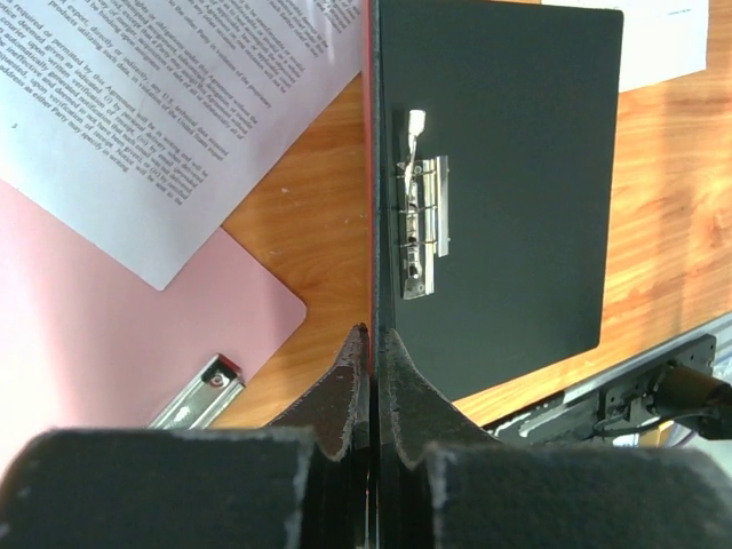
Compared with pixel (235, 97), pixel (503, 58) is farther from the lens by 76 millimeters.
Pixel (164, 415) lies at roughly 307 millimeters from the camera.
Comparing pixel (89, 292) and pixel (496, 199), the smaller distance from the camera belongs to pixel (89, 292).
The range from the camera to pixel (174, 383) is 306 millimeters.
A straight line from pixel (89, 292) to pixel (102, 382) would be 55 millimeters long.
Measured from the camera, pixel (102, 382) is 287 millimeters away.
